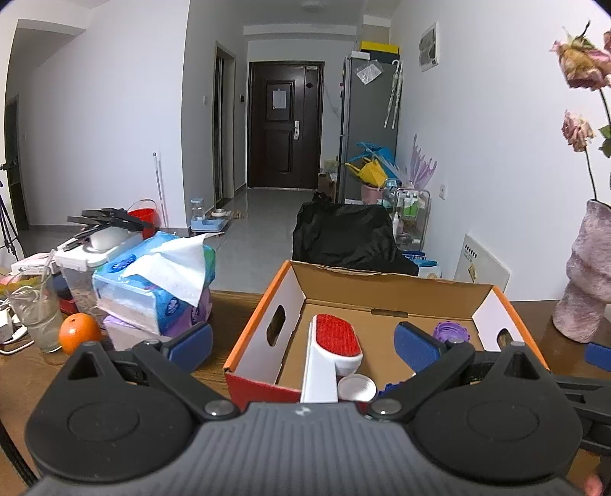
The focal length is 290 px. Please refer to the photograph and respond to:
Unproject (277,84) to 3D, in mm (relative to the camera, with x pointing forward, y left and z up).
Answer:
(3894, 423, 2649)

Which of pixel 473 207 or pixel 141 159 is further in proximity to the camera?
pixel 141 159

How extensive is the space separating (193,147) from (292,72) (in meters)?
2.347

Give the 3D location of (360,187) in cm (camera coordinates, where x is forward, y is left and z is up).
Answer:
(271.9, -55.4, 65.3)

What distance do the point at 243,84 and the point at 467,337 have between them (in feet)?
14.741

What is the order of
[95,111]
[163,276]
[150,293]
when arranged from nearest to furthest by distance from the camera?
1. [150,293]
2. [163,276]
3. [95,111]

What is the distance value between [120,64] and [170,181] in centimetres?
137.5

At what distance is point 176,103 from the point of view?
2.086 m

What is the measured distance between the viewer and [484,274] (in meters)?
1.080

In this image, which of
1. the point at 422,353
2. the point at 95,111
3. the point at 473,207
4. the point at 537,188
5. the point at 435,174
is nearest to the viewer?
the point at 422,353

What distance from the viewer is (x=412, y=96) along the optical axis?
2.063 m

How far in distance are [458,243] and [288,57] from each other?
153.95 inches

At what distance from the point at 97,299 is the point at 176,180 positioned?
7.955 ft

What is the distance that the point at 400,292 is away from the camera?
1.345 feet

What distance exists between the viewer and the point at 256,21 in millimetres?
3138

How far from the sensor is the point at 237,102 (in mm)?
3611

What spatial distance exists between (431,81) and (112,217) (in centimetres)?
213.9

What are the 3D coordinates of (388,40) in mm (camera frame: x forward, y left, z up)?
(2620, -1021, 2577)

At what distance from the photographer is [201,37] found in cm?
211.4

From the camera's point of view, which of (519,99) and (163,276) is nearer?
(163,276)

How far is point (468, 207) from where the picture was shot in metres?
1.280

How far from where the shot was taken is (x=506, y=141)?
908mm

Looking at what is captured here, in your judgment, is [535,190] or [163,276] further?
[535,190]
